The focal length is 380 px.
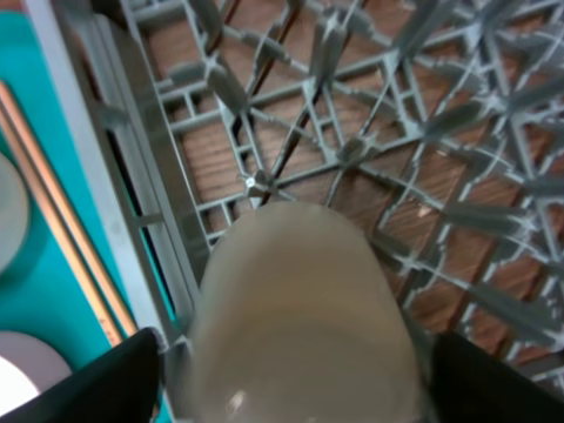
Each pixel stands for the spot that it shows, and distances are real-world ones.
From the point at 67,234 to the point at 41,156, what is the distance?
0.053 m

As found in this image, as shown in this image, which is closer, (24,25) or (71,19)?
(71,19)

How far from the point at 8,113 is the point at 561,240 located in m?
0.365

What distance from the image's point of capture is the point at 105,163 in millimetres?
153

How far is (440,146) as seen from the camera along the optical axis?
0.769 feet

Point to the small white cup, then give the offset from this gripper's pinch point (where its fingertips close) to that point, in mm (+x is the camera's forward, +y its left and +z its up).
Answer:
(299, 316), offset (-16, 0, 13)

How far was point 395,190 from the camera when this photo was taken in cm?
24.1

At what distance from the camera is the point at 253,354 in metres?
0.075

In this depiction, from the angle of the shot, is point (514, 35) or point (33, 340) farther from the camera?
point (33, 340)

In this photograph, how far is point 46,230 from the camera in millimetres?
259

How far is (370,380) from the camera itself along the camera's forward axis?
72mm

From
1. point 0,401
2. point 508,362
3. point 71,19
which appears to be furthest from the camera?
point 508,362

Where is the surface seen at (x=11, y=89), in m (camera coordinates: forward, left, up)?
(0.256, 0.178, 0.080)

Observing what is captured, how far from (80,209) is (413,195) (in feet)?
0.716

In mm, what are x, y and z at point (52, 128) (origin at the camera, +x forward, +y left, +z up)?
(256, 152, 55)

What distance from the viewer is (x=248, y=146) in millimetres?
244

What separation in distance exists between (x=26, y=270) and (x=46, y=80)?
5.03 inches

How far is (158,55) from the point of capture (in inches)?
9.67
